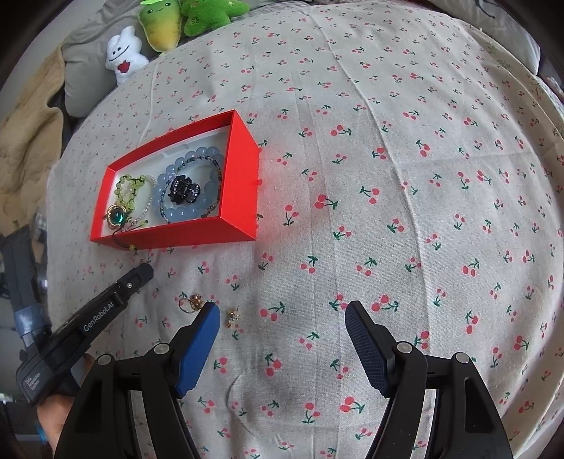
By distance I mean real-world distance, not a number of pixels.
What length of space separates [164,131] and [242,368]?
283mm

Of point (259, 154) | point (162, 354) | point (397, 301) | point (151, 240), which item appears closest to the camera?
point (162, 354)

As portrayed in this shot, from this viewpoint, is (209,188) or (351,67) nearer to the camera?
(209,188)

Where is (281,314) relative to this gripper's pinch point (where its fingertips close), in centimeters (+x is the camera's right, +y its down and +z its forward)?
(-0.2, 1.0, 2.0)

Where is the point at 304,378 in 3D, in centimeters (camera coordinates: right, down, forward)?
(1.5, 9.1, 13.3)

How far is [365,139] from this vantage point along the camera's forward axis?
163mm

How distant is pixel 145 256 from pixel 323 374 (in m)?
0.207

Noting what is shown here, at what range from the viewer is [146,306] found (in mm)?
187

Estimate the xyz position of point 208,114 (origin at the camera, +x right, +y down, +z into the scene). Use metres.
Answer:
(-0.085, -0.152, 0.203)

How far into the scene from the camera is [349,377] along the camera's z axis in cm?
12.5

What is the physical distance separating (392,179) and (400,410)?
0.155 m

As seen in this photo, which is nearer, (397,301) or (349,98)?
(397,301)

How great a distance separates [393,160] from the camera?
0.152 meters

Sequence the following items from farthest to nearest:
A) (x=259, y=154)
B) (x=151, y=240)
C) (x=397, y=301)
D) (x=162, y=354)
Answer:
(x=259, y=154) → (x=151, y=240) → (x=397, y=301) → (x=162, y=354)

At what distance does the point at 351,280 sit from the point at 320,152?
0.109 metres

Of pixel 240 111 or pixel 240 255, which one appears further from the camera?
pixel 240 111

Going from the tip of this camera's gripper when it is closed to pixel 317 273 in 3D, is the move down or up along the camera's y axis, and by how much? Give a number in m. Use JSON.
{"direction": "up", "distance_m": 0.019}

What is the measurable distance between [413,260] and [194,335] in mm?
143

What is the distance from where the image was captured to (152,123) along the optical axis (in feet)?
0.815

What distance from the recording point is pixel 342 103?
0.174 m

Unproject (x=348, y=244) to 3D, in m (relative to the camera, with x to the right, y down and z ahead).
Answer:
(0.046, -0.003, 0.147)

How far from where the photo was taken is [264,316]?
0.499ft

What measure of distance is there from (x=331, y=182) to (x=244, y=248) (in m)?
0.087

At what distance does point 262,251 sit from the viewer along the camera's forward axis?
0.537ft

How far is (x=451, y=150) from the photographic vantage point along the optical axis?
14.0 cm

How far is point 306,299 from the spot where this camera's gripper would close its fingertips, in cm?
2.3

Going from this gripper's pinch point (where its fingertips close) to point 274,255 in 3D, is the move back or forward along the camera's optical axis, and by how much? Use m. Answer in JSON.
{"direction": "forward", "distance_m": 0.030}
